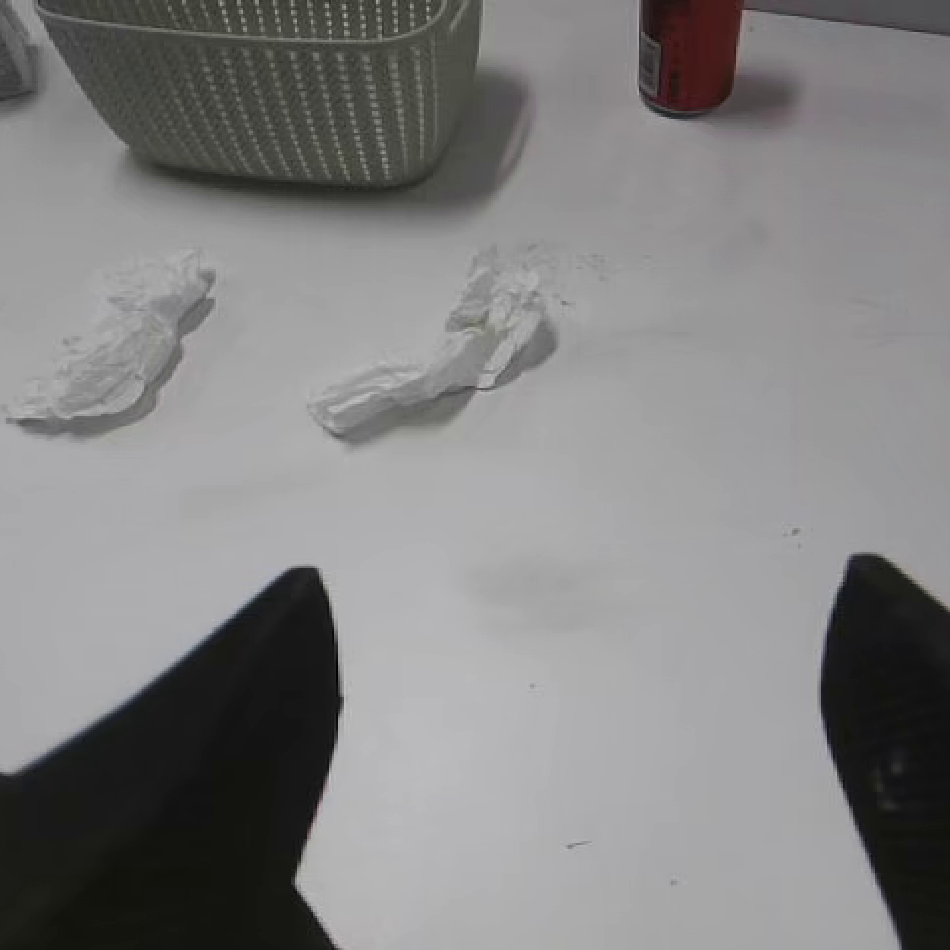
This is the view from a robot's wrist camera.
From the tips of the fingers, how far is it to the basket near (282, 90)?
421 millimeters
